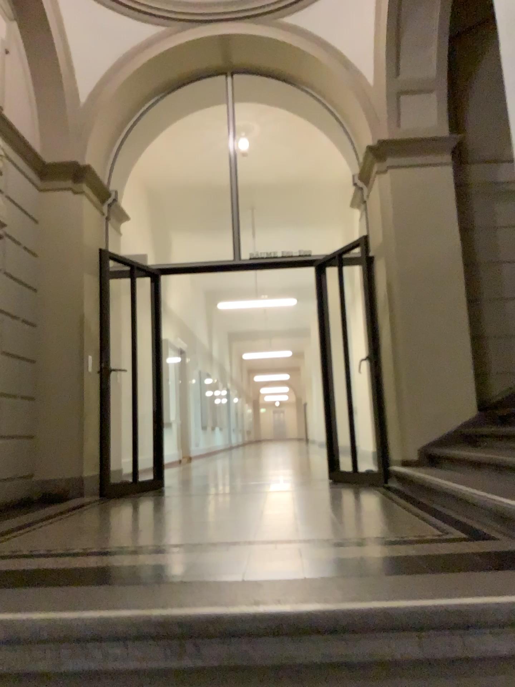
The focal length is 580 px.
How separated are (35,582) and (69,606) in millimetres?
454

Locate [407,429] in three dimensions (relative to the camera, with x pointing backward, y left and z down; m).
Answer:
(-4.91, -1.26, 0.74)

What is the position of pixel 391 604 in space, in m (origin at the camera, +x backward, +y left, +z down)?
(-1.50, -0.34, 0.68)

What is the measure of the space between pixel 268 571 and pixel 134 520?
1.50 metres

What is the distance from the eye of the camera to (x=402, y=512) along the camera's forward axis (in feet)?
10.1

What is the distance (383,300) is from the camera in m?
4.99

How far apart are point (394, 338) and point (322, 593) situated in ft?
11.7

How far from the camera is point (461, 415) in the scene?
4863 mm

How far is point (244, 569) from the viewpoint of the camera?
1.99 meters

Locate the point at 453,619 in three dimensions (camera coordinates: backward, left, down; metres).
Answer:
(-1.50, -0.51, 0.72)

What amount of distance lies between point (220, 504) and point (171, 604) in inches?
84.5

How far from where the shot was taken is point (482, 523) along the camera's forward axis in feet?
7.99

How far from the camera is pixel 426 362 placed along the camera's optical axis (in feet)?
16.2

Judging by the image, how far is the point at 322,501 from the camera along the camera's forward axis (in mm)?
3674

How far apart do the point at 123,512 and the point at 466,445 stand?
2.52m

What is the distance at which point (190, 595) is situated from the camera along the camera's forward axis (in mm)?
1687

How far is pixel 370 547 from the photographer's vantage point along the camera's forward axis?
2.26 meters
